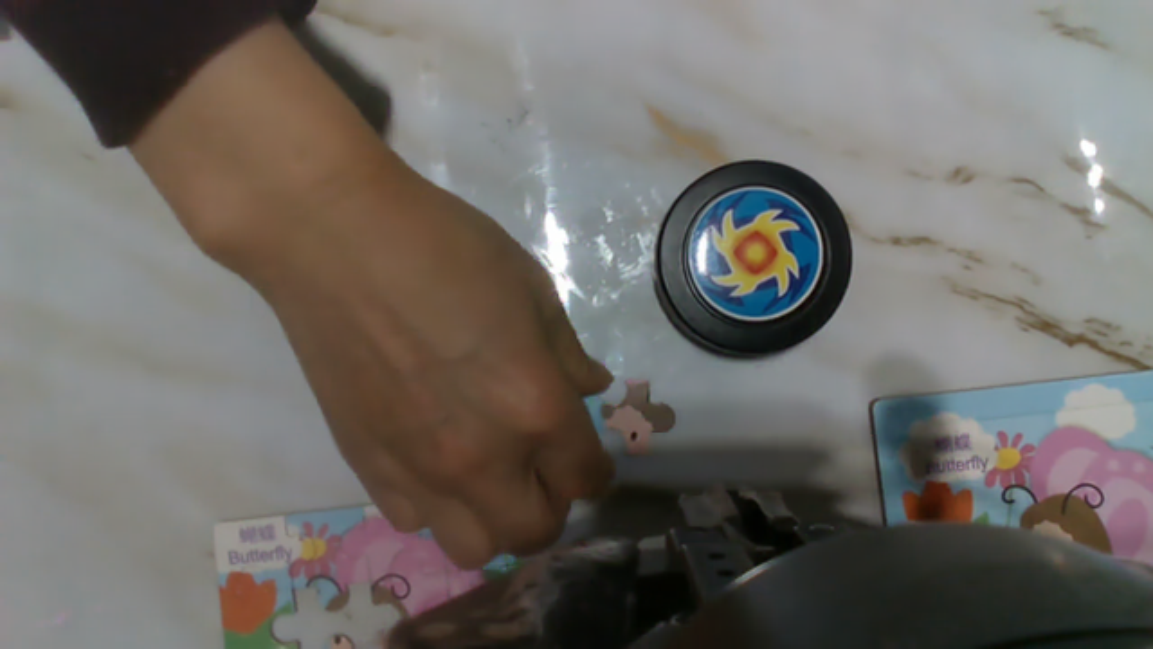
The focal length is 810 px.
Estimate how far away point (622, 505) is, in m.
0.331
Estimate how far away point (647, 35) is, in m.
0.335
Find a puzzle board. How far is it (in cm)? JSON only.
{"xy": [1018, 457], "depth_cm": 33.0}
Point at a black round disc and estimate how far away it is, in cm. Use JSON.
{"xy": [753, 246], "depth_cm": 30.5}
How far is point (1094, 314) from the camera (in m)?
0.334
